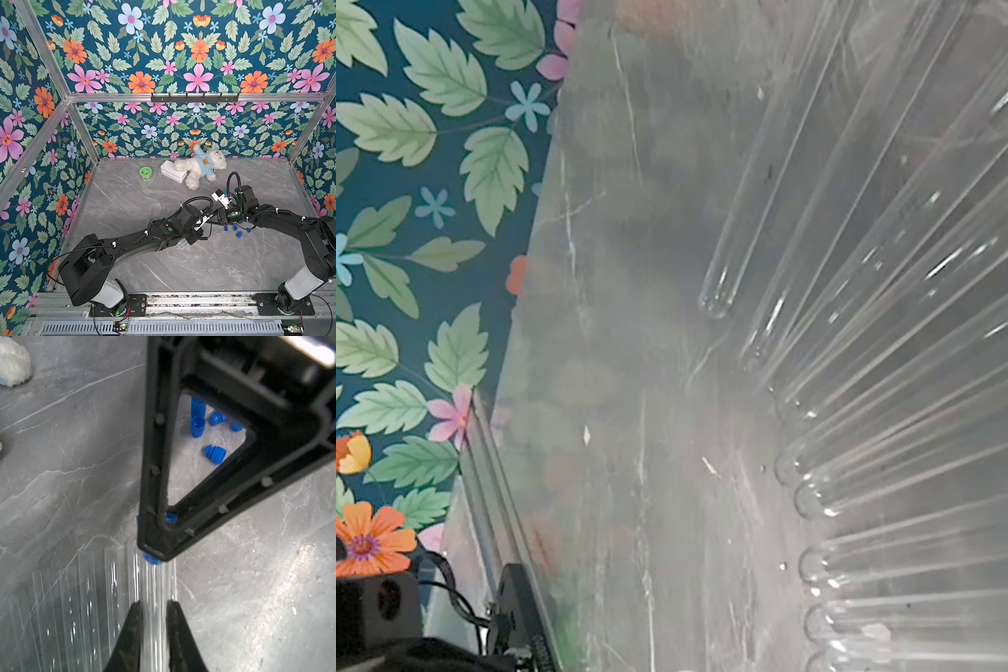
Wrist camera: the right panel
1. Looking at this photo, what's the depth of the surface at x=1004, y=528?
It's 20.1cm away.
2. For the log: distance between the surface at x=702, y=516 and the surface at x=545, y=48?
approx 42.2cm
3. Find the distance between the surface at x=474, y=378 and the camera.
Around 73.8cm.
